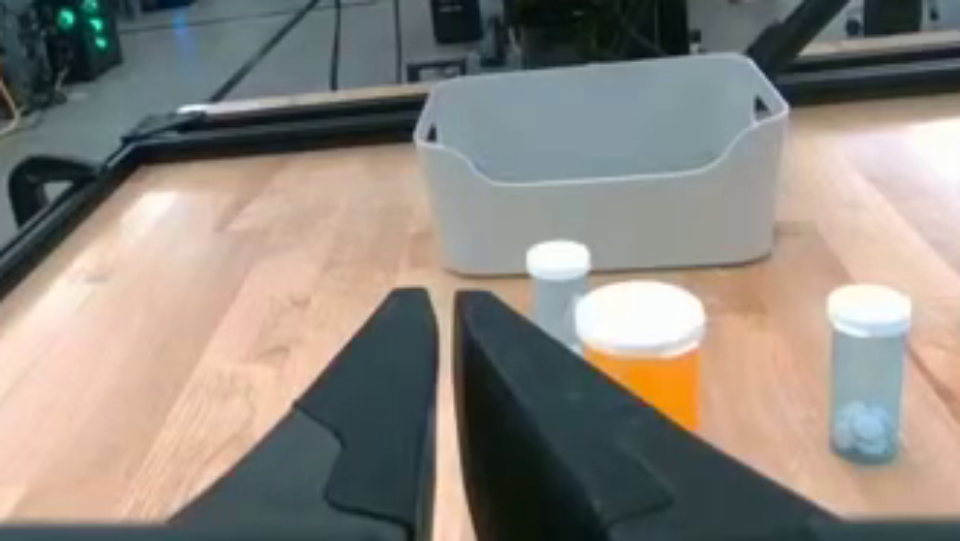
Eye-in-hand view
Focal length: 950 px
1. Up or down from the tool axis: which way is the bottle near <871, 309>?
down
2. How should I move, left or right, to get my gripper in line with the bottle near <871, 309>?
right
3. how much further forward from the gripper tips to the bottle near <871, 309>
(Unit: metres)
0.193 m
